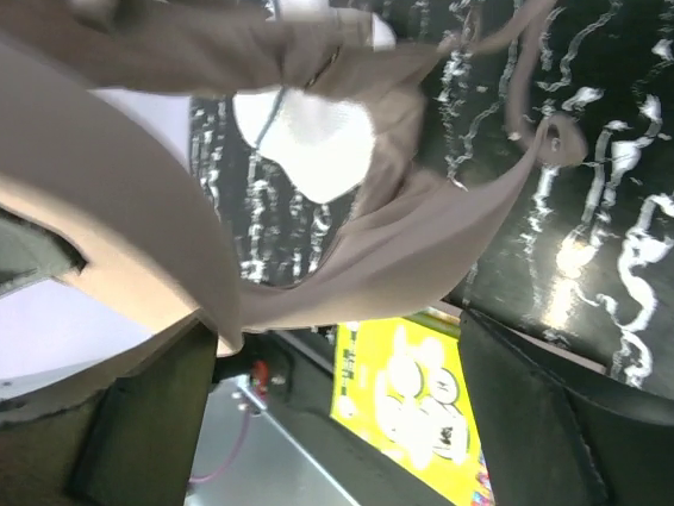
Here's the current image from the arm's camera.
Question: By how much does the camera's distance to the surface at x=19, y=244 exceed its distance to the surface at x=181, y=356 in m? Roughly is fine. Leave out the unit.
Answer: 0.03

Question: Find the distance between the surface at x=461, y=291 and the camera. Measure in m. Roughly is fine. Leave out the unit.
Answer: 0.40

Question: depth from camera for the surface at x=438, y=135
Measure in m. Roughly is fine. Leave out the unit.
Answer: 0.40

Question: Is the surface at x=57, y=472 more distant from the camera than 0.05 metres? Write 1 for yes and 0 for no.
Answer: 1

Question: Give me the depth of the surface at x=573, y=50. Measure in m. Roughly is fine. Leave out the unit.
Answer: 0.31

Question: Find the distance between the surface at x=628, y=458 and the camera. Measure in m. Roughly is fine. Leave out the unit.
Answer: 0.06

Question: Could you tell me how far apart the surface at x=438, y=135 and the surface at x=181, y=356 really are in m? Roughly is fine. Leave out the unit.
Answer: 0.34

